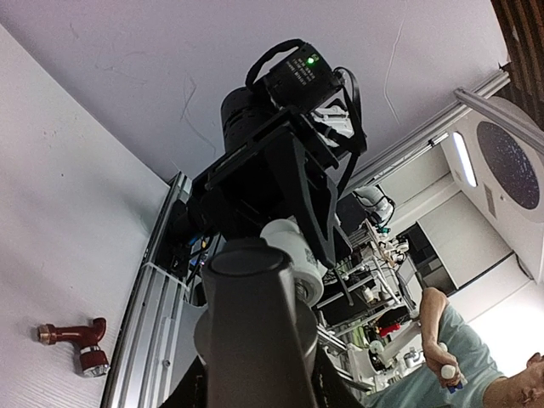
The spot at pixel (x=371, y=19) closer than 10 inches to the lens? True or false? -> false
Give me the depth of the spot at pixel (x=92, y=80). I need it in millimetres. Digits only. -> 553
